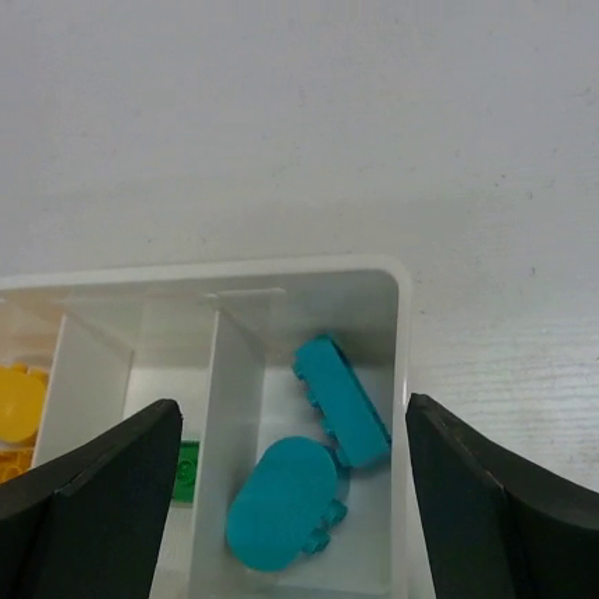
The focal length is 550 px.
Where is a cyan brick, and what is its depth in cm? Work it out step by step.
Position in the image: (341, 404)
Edge pixels: (309, 340), (374, 464)
Span in the image = sqrt((374 - 309)^2 + (464 - 340)^2) = 140 px
Physical span: about 6.6 cm
Depth = focal length * physical span / span in the image = 550 * 6.6 / 140 = 25.9 cm
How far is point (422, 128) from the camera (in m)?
0.329
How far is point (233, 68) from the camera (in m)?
0.386
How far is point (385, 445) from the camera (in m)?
0.244
